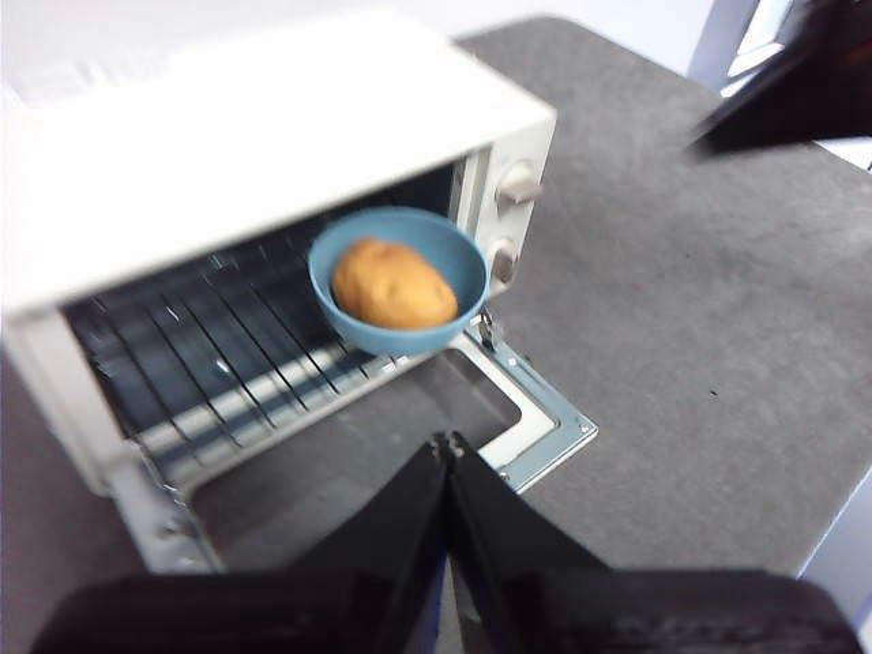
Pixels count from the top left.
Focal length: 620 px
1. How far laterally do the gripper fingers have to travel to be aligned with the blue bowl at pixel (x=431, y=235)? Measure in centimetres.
1.2 cm to the left
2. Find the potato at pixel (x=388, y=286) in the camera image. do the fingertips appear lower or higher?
lower
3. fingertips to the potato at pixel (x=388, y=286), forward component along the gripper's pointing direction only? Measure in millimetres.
286 mm
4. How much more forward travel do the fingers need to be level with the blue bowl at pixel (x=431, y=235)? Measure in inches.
13.5 in
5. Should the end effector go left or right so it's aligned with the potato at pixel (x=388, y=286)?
left
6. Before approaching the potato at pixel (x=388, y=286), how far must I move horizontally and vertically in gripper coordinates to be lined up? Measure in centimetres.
3.8 cm to the left, 4.6 cm down
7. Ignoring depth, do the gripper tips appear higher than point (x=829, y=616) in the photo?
yes
